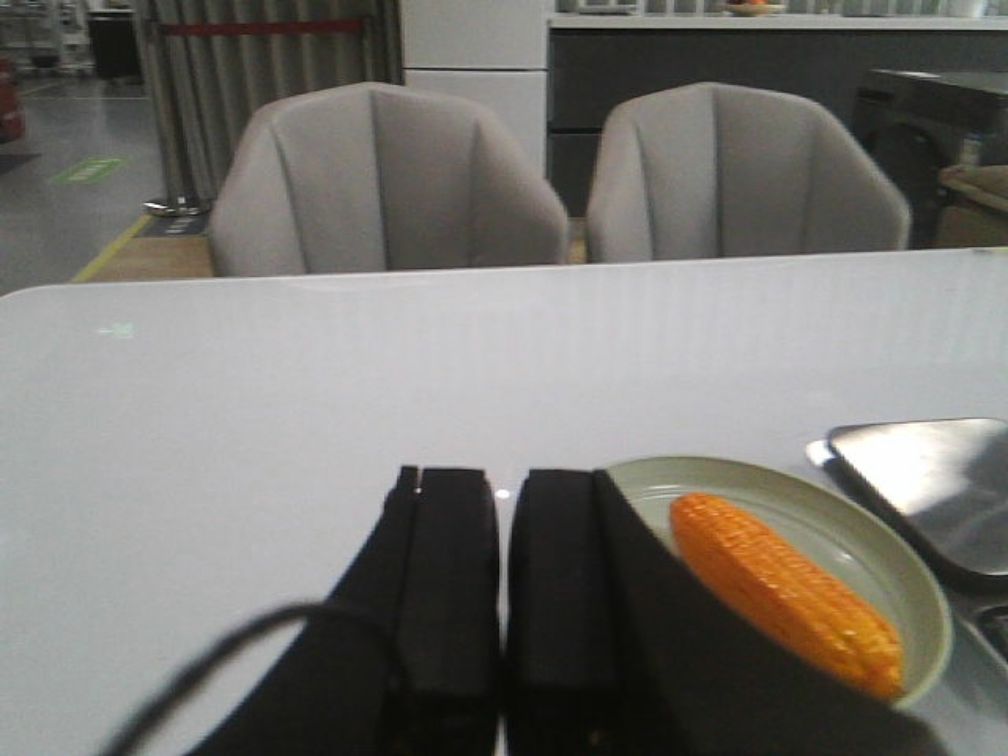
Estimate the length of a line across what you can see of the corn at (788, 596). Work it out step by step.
True size: about 13.2 cm
Edges: (670, 507), (900, 681)
Apparent size = sqrt((900 - 670)^2 + (681 - 507)^2) = 288 px
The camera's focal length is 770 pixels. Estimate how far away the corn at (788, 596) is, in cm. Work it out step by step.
Distance from the camera = focal length * true size / apparent size = 770 * 13.2 / 288 = 35.3 cm
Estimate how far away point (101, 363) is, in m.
0.674
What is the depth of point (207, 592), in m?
0.417
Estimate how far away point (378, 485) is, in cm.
50.9
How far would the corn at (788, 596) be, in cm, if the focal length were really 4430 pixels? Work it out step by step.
Distance from the camera = focal length * true size / apparent size = 4430 * 13.2 / 288 = 203.0 cm
